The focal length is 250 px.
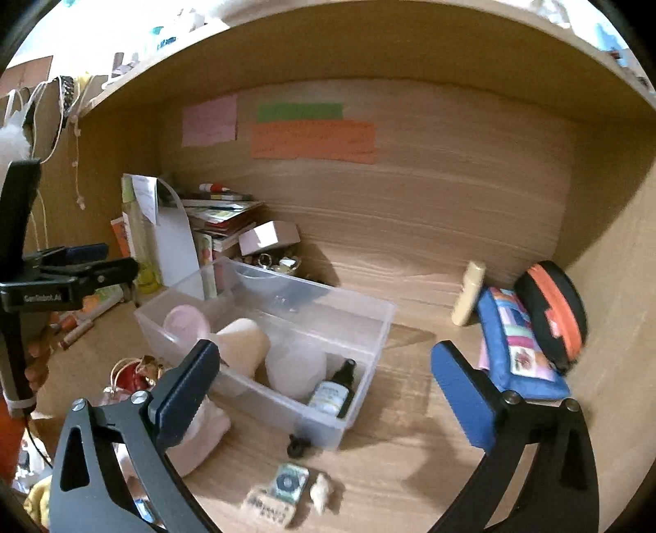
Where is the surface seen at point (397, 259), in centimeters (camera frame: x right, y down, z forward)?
(11.6, -2.1, 38.9)

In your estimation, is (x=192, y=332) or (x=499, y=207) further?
(x=499, y=207)

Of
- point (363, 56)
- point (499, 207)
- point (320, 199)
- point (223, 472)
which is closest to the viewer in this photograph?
point (223, 472)

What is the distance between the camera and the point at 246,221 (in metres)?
0.391

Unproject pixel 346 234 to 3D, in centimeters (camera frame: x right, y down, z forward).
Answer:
(3.5, -6.1, 40.0)

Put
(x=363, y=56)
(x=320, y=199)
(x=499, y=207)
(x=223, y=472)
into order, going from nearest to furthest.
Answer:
(x=223, y=472) < (x=363, y=56) < (x=499, y=207) < (x=320, y=199)

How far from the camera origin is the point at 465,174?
11.62 inches

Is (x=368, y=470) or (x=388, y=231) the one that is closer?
(x=368, y=470)

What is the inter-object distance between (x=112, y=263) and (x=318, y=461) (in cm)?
23.7

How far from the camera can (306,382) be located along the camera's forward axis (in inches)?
9.07

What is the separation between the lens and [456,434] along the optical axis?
0.194m

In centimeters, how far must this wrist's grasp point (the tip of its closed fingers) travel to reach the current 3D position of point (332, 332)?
20.9

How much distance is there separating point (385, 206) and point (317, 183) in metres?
0.111

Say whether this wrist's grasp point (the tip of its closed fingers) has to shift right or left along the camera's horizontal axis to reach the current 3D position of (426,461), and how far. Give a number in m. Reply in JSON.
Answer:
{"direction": "right", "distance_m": 0.094}

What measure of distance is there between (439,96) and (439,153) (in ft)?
0.279

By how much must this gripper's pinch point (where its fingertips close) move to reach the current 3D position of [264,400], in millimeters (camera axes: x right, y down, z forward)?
(-50, 67, 54)

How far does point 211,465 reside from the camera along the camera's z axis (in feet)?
0.535

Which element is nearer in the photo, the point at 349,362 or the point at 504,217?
the point at 349,362

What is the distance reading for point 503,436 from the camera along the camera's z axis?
0.152ft

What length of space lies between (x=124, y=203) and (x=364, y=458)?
0.488 m

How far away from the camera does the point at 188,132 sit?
1.320ft

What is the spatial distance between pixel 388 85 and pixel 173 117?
0.436 meters

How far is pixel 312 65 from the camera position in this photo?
0.814ft

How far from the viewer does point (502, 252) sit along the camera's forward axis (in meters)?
0.318

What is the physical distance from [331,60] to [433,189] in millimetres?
223

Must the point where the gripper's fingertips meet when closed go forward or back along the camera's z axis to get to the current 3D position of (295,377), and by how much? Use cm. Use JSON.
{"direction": "forward", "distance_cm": 10.4}

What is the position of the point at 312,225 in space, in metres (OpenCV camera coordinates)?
(-0.020, -0.078, 0.412)
